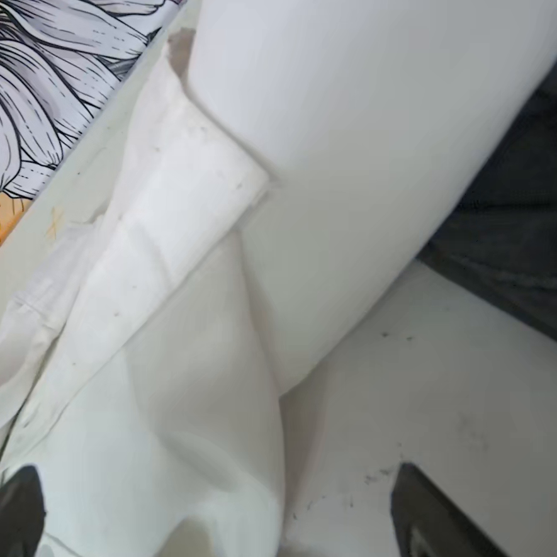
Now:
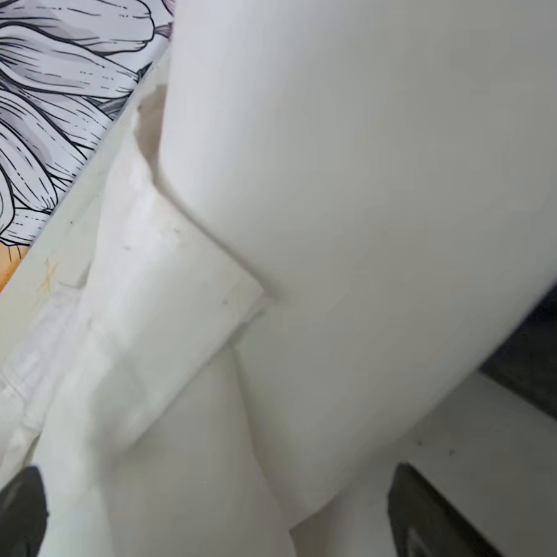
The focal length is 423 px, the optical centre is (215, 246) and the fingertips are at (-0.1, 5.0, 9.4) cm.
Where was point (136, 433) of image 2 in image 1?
[155, 306]
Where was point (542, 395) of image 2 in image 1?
[474, 268]
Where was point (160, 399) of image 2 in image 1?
[177, 275]
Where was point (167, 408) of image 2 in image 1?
[182, 283]
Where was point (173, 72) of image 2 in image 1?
[204, 5]
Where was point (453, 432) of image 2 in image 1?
[411, 322]
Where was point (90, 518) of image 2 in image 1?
[114, 379]
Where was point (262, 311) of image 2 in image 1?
[267, 194]
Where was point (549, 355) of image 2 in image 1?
[480, 235]
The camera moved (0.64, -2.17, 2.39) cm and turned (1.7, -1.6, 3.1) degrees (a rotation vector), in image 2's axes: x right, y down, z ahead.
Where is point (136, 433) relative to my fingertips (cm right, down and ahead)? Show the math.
Match in image 1: (155, 306)
Lens distortion: small
Corrected for the turn = (155, 306) rotated by (-1.7, 1.6, -3.1) degrees = (170, 321)
Disparity in y = 321 - 433 = -112 px
Pixels from centre = 321 - 246 = 75 px
Depth = (focal length · move down - pixels from centre · move ahead) / disparity = (423 · (-2.17) - 75 · 2.39) / (-112) = (-917.91 - 179.25) / (-112) = -1097.16 / (-112) = 9.8 cm
Right of the camera ≈ -1.8 cm
Down from the camera ≈ 4.0 cm
From the fingertips = (right, down, depth) - fingertips = (-1.8, 4.0, 9.8) - (-0.1, 5.0, 9.4) = (-1.7, -1.0, 0.4) cm
Between the fingers? maybe
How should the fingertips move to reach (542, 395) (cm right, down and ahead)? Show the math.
Match in image 1: (474, 268)
Lens distortion: small
Corrected for the turn = (474, 268) rotated by (-1.7, 1.6, -3.1) degrees = (492, 266)
Disparity in y = 266 - 395 = -129 px
Pixels from centre = 266 - 246 = 20 px
Depth = (focal length · move down - pixels from centre · move ahead) / disparity = (423 · (-2.17) - 20 · 2.39) / (-129) = (-917.91 - 47.8) / (-129) = -965.71 / (-129) = 7.5 cm
Right of the camera = (x - centre x) · depth / focal length = (542 - 215) · 7.5 / 423 = 5.8 cm
Down from the camera = (y - centre y) · depth / focal length = (395 - 246) · 7.5 / 423 = 2.6 cm
From the fingertips = (right, down, depth) - fingertips = (5.8, 2.6, 7.5) - (-0.1, 5.0, 9.4) = (5.9, -2.4, -1.9) cm
Between the fingers? no
